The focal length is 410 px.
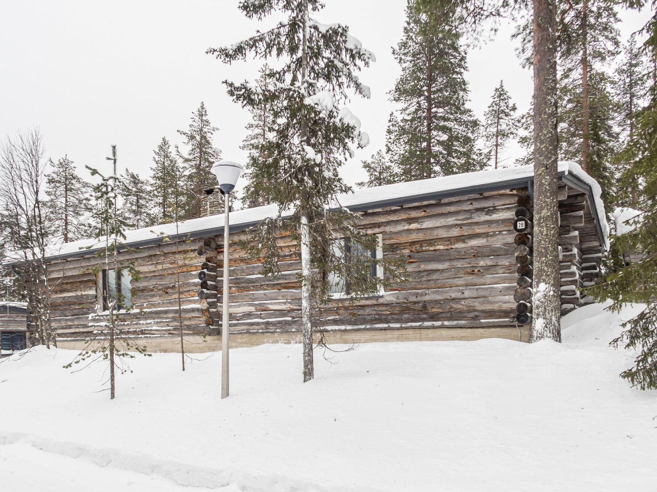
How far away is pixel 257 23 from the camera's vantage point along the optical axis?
8823 mm

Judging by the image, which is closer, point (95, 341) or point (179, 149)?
point (95, 341)

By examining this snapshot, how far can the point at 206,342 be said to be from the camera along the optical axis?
12.1 m

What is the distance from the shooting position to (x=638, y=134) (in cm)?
582

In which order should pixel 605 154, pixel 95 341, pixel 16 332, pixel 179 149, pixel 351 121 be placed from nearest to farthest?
pixel 351 121 → pixel 95 341 → pixel 605 154 → pixel 16 332 → pixel 179 149

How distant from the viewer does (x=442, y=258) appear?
9340 mm

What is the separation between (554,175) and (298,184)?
4747mm

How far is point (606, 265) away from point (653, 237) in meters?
7.78

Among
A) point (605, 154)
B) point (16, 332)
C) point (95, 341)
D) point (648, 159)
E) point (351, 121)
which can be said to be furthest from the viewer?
point (16, 332)

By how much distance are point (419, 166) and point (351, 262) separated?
15.0 meters

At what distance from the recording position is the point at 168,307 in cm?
1295

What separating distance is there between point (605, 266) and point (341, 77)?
1098 cm

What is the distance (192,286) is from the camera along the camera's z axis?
12.5 metres

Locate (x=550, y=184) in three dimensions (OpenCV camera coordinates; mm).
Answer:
(4082, -1129, 7601)

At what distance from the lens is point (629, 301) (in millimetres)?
5402

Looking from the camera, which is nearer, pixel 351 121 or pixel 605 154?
pixel 351 121

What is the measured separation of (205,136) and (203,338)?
801 inches

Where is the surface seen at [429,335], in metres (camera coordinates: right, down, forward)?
(2.28, 2.03, 9.34)

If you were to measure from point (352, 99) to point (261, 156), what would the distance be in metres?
2.28

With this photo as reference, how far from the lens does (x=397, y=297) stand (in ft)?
31.8

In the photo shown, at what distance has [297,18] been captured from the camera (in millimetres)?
7462

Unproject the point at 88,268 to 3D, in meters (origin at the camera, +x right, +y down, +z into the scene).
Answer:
(-8.53, 0.81, 14.67)

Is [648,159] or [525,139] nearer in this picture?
[648,159]
